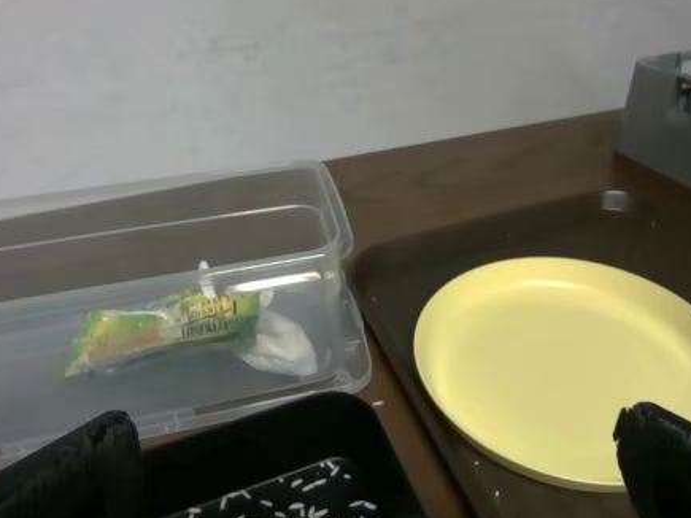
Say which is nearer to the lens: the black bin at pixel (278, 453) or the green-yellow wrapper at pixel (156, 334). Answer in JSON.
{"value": "black bin"}
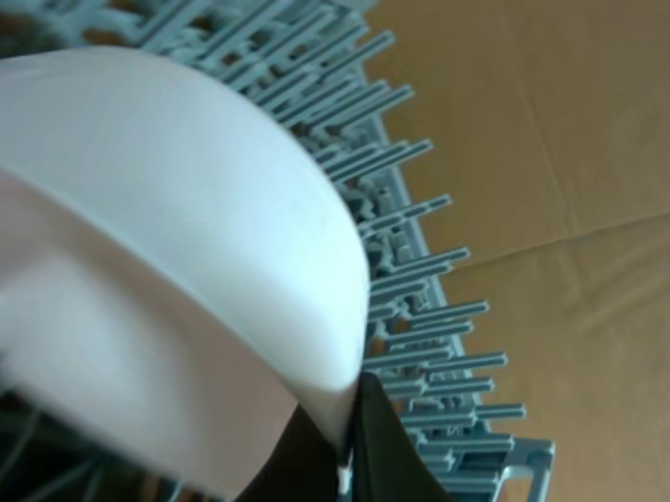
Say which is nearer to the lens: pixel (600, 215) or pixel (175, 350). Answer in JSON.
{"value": "pixel (175, 350)"}
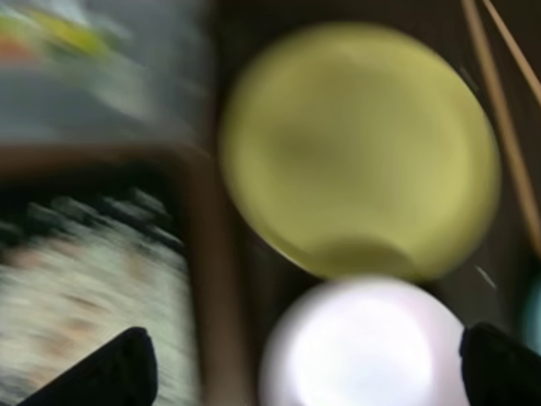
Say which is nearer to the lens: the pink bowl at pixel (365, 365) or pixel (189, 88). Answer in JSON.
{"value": "pink bowl at pixel (365, 365)"}
